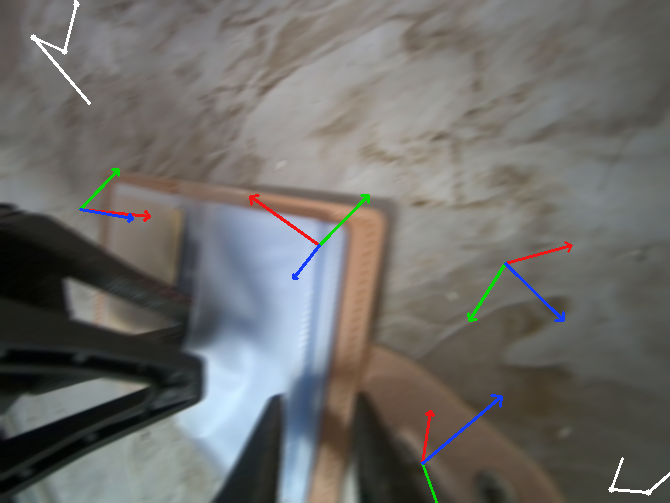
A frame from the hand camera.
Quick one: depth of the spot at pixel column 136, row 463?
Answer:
0.153 m.
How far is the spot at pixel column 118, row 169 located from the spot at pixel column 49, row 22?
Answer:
0.148 m.
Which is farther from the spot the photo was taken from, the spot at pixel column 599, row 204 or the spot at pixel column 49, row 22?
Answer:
The spot at pixel column 49, row 22.
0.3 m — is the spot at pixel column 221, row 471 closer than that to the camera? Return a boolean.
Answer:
True
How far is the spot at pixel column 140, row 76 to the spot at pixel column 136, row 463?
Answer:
0.202 m.
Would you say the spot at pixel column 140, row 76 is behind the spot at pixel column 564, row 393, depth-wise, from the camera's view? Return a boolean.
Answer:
True
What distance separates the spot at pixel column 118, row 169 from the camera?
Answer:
0.159 m.
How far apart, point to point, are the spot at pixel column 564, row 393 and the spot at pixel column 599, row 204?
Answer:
0.045 m.
